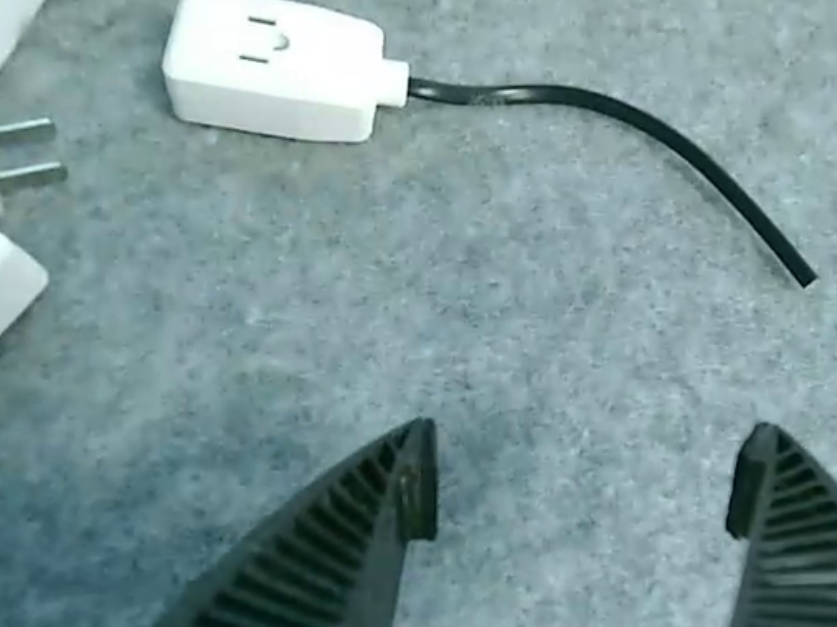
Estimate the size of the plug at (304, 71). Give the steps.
Actual size ≈ 5.9 cm
Edges: (167, 47), (407, 90)
Apparent size = sqrt((407 - 167)^2 + (90 - 47)^2) = 244 px
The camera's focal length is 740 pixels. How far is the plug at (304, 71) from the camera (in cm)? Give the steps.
Distance from the camera = focal length * actual size / apparent size = 740 * 5.9 / 244 = 17.9 cm
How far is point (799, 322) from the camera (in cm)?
19.3
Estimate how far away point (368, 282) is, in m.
0.18
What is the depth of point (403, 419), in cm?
16.8
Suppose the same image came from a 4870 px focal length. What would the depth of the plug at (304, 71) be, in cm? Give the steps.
Distance from the camera = focal length * actual size / apparent size = 4870 * 5.9 / 244 = 117.8 cm
